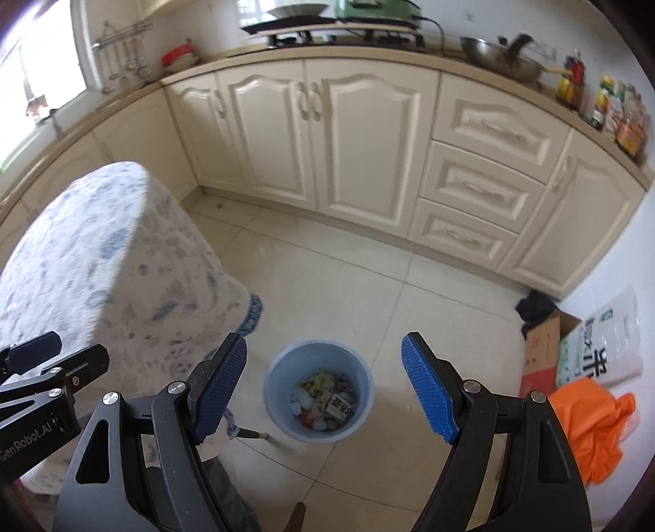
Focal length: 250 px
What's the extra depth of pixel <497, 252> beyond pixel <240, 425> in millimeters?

124 millimetres

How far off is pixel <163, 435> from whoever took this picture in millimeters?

47 millimetres

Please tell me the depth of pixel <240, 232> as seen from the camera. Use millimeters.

1178 millimetres

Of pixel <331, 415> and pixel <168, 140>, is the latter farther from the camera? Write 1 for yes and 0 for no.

1

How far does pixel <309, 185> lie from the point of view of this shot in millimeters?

997 millimetres

